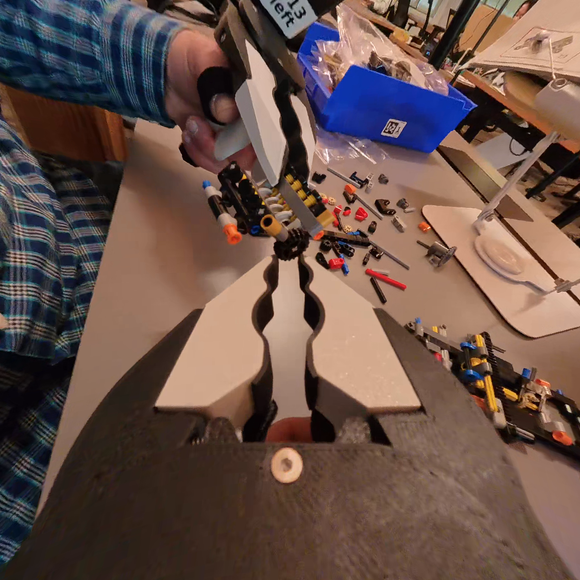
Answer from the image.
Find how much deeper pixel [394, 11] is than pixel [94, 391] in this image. Approximately 164.3 in
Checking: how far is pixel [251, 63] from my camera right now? Approximately 6.4 in
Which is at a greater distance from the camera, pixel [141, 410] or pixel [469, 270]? Pixel [469, 270]
